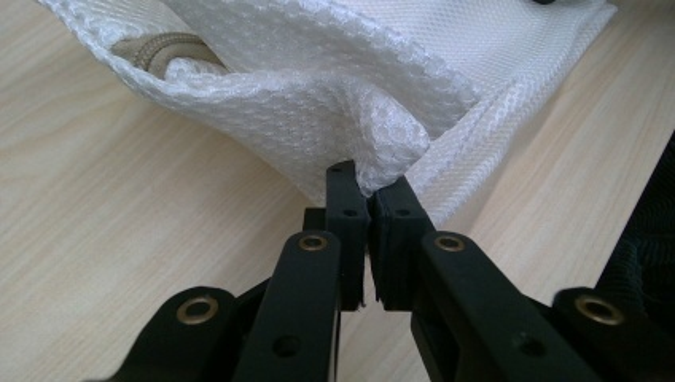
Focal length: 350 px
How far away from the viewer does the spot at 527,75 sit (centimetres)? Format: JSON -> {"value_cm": 20.0}
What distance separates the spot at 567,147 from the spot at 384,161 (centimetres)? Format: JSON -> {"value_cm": 14.8}
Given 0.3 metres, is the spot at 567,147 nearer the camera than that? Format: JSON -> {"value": true}
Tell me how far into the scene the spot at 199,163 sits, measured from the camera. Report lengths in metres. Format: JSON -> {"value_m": 0.174}
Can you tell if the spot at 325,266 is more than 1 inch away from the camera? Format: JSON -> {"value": true}
